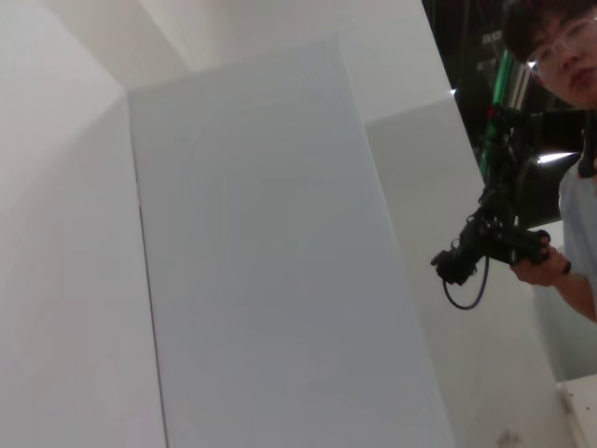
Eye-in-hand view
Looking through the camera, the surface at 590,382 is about 1.76 metres away.
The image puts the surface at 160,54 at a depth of 1.44 metres.
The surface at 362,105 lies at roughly 2.16 metres from the camera.
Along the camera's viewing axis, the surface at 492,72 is 5.97 metres out.
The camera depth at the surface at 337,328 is 0.84 metres.
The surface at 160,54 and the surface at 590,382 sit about 1.58 metres from each other.
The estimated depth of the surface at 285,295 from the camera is 0.87 metres.
